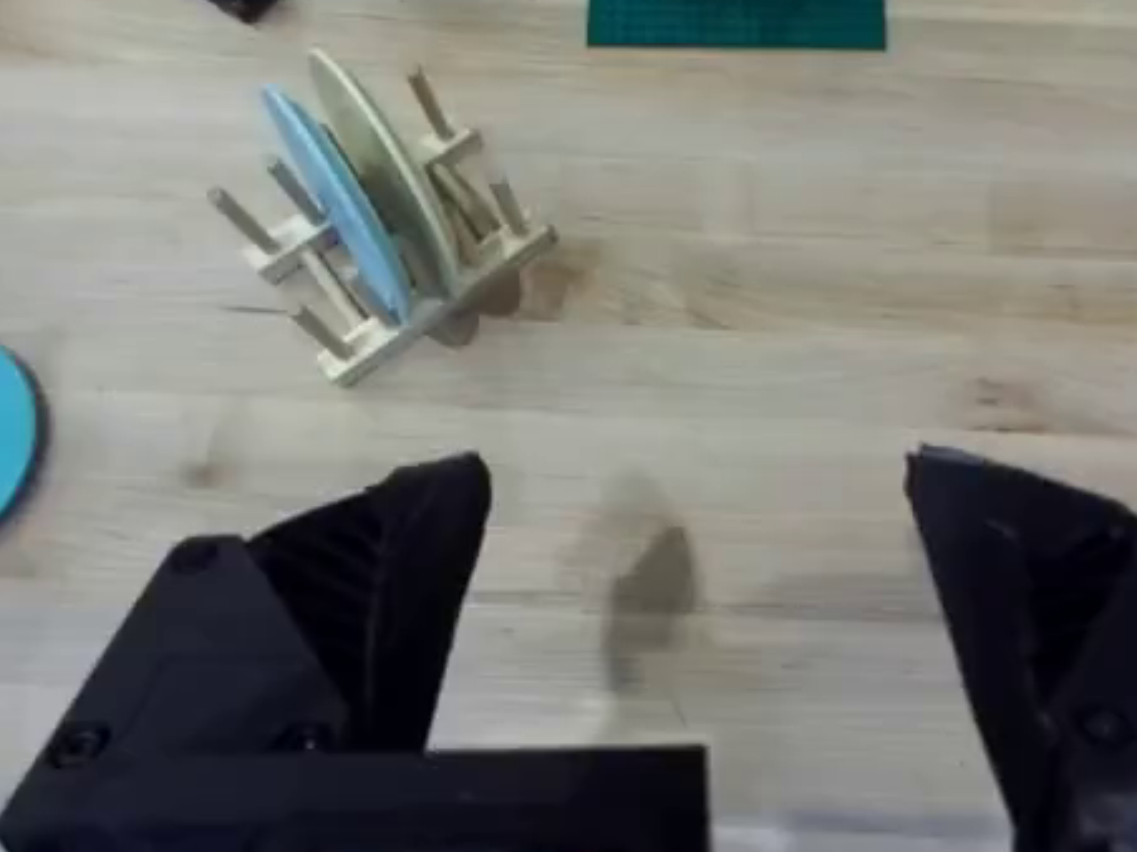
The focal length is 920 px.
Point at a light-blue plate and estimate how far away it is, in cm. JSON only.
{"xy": [313, 152], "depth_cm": 34.6}
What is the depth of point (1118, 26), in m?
0.493
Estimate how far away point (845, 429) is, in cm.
43.9
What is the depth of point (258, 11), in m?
0.498
